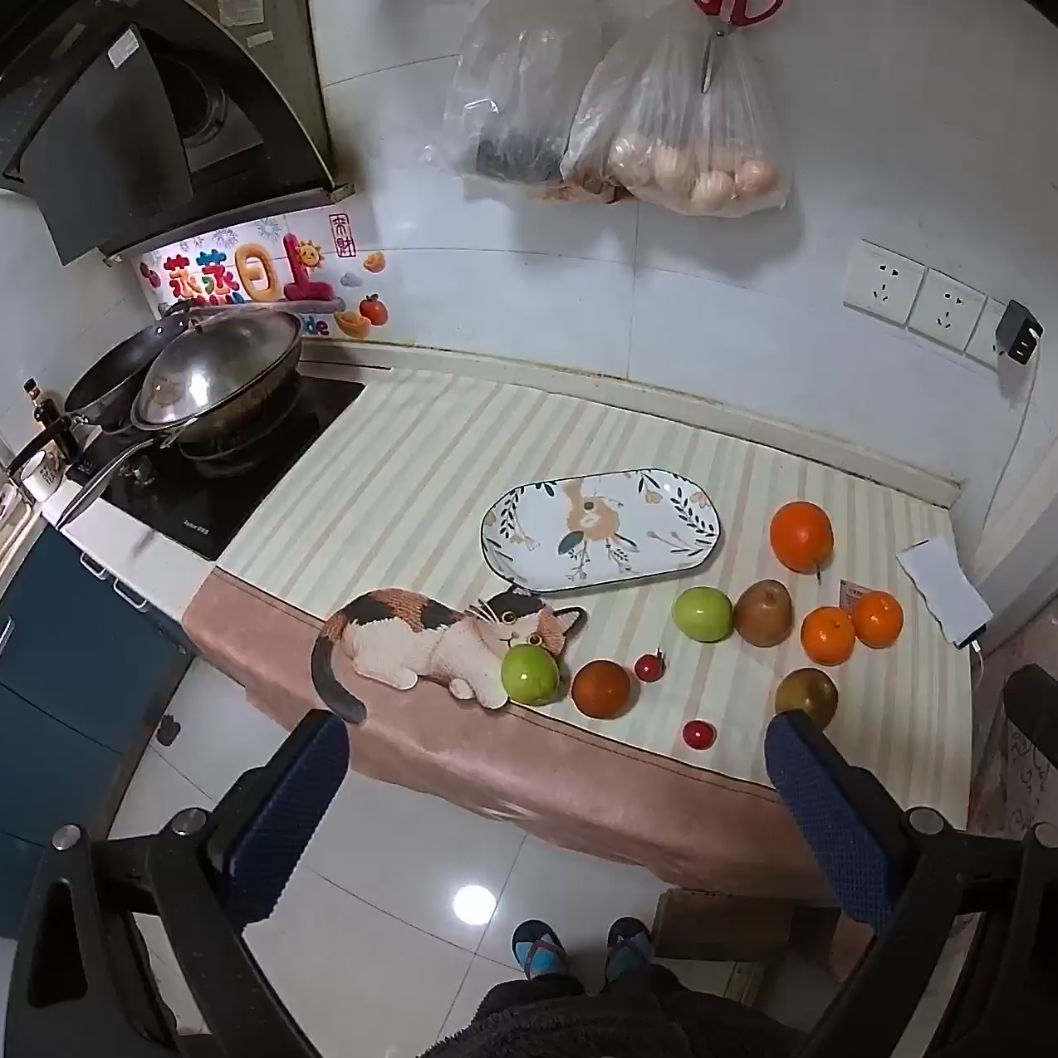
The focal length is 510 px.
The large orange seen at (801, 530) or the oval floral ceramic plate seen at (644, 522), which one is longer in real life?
The oval floral ceramic plate.

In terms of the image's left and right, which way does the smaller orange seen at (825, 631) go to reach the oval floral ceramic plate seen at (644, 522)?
Left.

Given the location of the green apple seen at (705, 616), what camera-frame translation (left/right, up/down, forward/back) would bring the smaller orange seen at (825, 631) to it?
13.1 cm to the left, 1.8 cm up, 1.5 cm forward.

